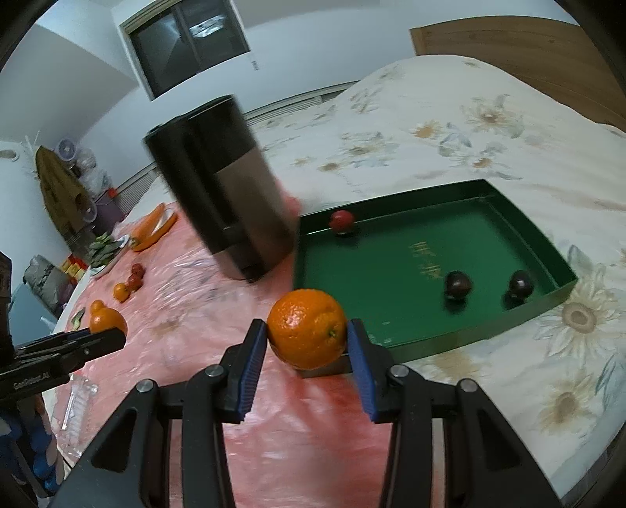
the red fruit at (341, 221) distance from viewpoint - 31.0 cm
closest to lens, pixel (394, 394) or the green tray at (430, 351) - pixel (394, 394)
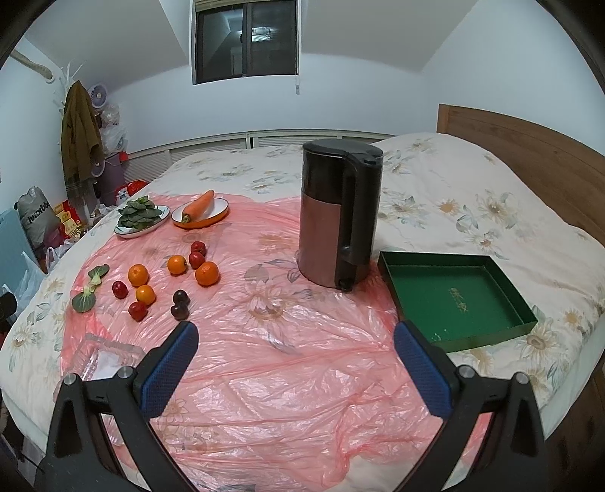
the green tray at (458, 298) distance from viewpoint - 35.4 cm
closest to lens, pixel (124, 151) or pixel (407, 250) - pixel (407, 250)
